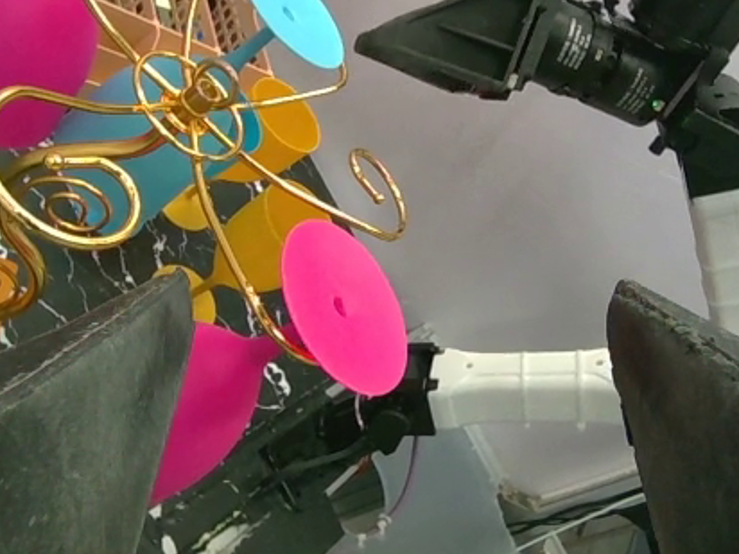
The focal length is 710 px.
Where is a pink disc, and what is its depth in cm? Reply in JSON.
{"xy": [343, 307], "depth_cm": 28.3}
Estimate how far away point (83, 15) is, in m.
0.366
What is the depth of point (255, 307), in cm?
24.5
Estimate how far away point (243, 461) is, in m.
0.637
